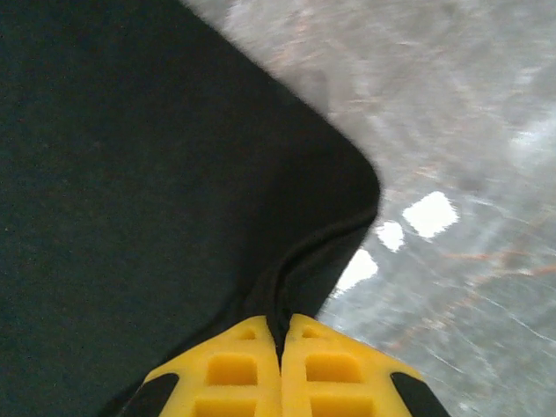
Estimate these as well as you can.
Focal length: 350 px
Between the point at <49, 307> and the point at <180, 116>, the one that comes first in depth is the point at <180, 116>.
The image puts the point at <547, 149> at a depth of 5.4 inches.
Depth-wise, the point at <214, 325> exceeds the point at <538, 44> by 1.4 inches.
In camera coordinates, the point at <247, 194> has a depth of 5.7 inches.
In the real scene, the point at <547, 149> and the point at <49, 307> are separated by 9.1 inches, point to point.
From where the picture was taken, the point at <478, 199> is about 5.7 inches away.
